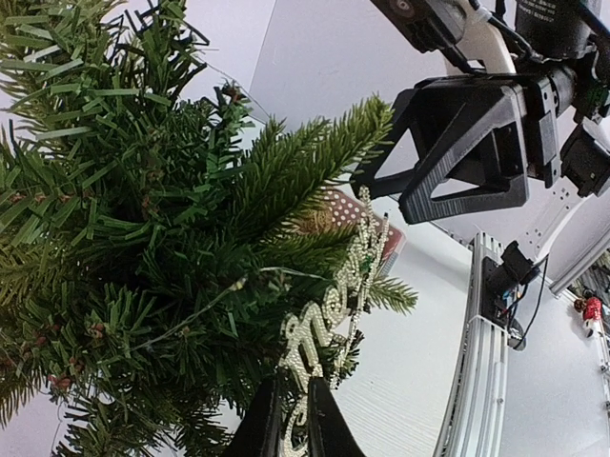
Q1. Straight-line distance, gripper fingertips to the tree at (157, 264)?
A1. About 5.7 cm

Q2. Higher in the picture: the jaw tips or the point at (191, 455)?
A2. The jaw tips

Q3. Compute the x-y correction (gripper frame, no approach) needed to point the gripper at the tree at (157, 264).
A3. 4.0 cm left, 3.9 cm up

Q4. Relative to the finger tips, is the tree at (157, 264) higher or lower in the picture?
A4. Higher

